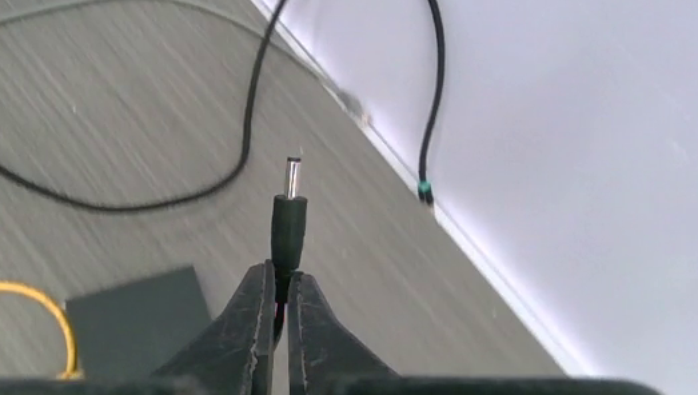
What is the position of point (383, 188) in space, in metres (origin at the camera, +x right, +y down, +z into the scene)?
(0.033, -0.008, 0.580)

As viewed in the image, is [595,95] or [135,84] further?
[135,84]

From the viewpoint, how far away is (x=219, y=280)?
47.8cm

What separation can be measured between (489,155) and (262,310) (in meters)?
0.445

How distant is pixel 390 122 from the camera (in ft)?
1.938

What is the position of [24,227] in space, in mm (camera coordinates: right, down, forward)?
(-258, 24, 435)

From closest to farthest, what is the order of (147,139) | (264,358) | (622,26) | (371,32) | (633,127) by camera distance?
1. (264,358)
2. (622,26)
3. (633,127)
4. (147,139)
5. (371,32)

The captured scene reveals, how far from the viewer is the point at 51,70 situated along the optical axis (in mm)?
498

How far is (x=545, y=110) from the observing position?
468 millimetres

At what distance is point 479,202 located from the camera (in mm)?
561

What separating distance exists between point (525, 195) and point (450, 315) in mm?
130

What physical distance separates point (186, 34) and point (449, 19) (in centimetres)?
25.8

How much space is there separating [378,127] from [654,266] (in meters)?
0.279

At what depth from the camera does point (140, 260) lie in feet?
1.506

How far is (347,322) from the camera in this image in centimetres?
50.5

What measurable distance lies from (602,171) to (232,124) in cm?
31.9

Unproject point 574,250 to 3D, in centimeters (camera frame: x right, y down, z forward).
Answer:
(19.3, 4.6, 51.5)

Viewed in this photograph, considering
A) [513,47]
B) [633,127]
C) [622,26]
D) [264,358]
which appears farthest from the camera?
[513,47]

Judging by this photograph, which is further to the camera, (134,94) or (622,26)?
(134,94)

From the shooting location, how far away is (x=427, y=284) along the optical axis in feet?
1.816

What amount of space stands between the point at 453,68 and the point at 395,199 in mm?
140

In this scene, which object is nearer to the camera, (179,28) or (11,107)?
(11,107)

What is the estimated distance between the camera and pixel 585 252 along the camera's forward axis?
0.509 m
